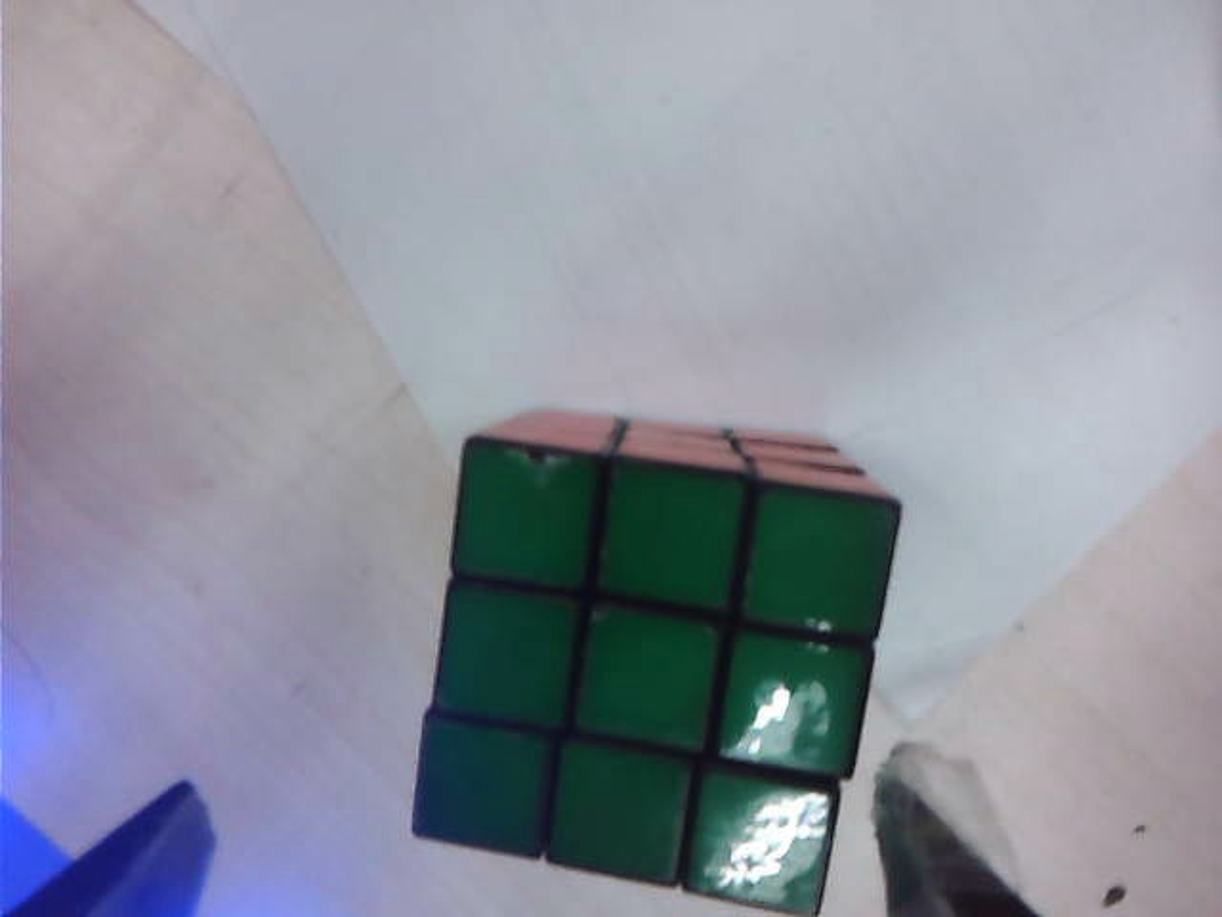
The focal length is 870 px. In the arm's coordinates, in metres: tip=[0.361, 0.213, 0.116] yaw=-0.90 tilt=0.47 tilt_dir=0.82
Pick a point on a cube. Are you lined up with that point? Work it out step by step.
Cube: pixel (659, 679)
Going straight down, the gripper lands at: (572, 710)
Gap right in the image: about 0.012 m
Gap up in the image: about 0.005 m
Image right, in the arm's axes = (cos(yaw), sin(yaw)) = (cos(-0.90), sin(-0.90)) = (0.622, -0.783)
Image up, in the arm's axes = (-sin(yaw), cos(yaw)) = (0.783, 0.622)
Move = gap right * image right + gap up * image up = 0.012 * (0.622, -0.783) + 0.005 * (0.783, 0.622) = (0.011, -0.006) m
Goal = tip + move = (0.361, 0.213) + (0.011, -0.006) = (0.372, 0.207) m
Distance to move = sqrt(0.011^2 + (-0.006)^2) = 0.013 m
Lined up (within 0.02 m)? 0.013 < 0.02, so yes
